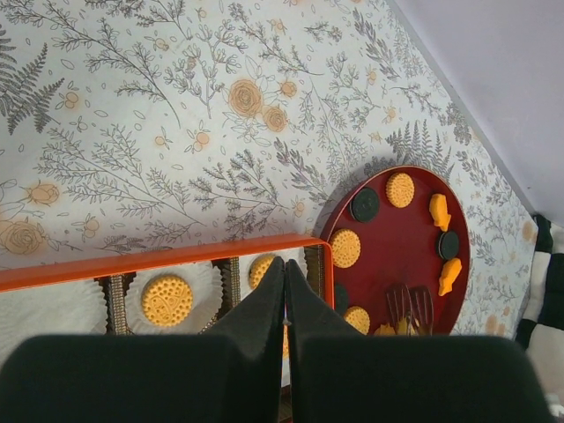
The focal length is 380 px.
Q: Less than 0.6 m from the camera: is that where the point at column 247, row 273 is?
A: yes
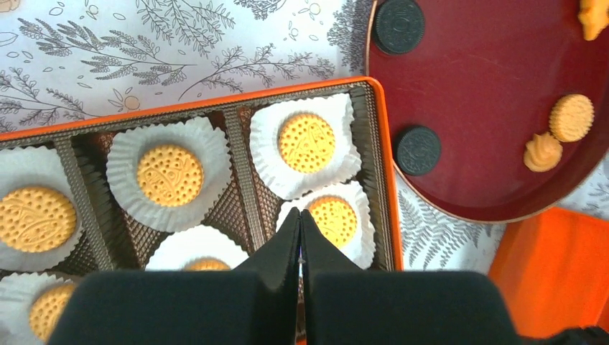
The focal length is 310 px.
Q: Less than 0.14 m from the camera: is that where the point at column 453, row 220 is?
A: no
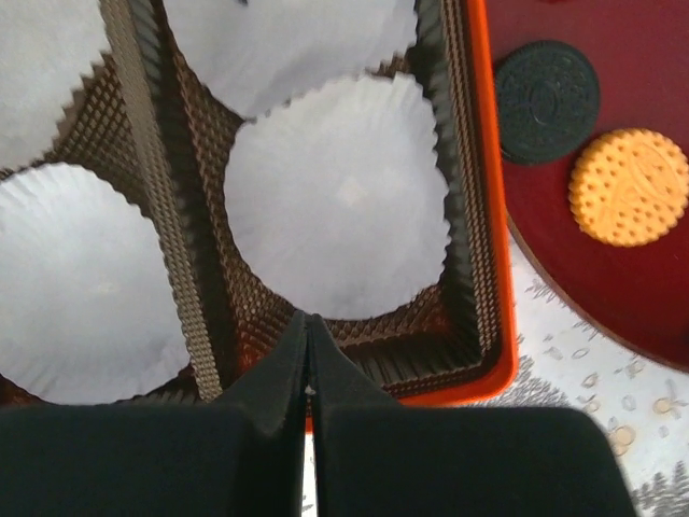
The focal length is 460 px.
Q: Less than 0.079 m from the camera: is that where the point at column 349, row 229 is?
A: no
